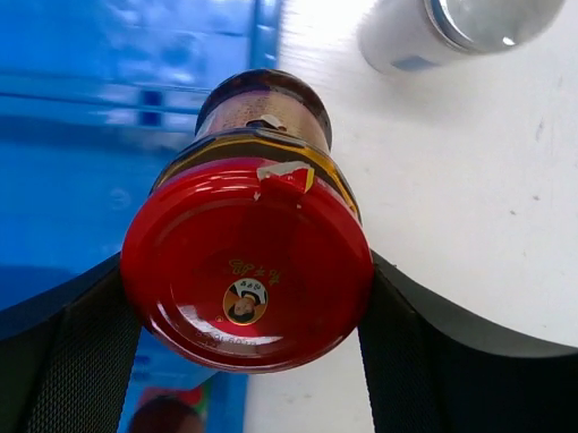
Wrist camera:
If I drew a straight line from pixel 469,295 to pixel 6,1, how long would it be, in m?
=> 0.433 meters
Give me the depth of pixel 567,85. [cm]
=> 35.1 centimeters
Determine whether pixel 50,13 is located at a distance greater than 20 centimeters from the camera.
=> Yes
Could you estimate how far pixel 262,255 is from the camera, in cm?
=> 11.0 centimeters
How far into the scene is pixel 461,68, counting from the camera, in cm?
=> 34.3 centimeters
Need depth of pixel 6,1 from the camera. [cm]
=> 30.7 centimeters
